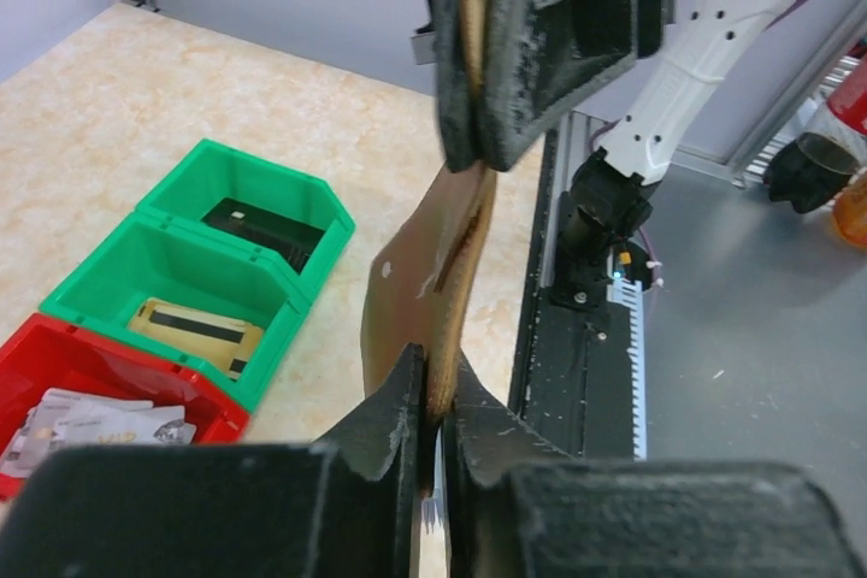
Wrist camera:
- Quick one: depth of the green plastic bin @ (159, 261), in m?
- Looks like 0.512 metres.
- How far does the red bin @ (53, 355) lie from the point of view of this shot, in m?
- 0.428 metres from the camera.
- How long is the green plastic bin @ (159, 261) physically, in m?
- 0.183 metres or so.
